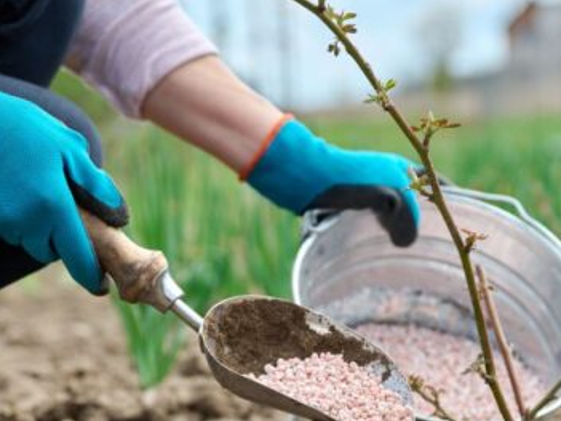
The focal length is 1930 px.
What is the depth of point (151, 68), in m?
1.49
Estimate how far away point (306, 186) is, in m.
1.47
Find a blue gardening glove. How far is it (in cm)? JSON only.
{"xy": [7, 167], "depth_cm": 123.1}
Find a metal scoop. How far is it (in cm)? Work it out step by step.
Location: (240, 327)
Opposite edges: (83, 224), (409, 407)
Size in the image = sqrt((409 - 83)**2 + (407 - 224)**2) = 374 px
Actual size ~ 25.3 cm
Depth = focal length * actual size / size in the image = 1930 * 25.3 / 374 = 130.6 cm
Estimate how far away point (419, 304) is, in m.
1.53
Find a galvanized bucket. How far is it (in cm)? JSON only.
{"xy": [440, 303], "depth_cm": 152.6}
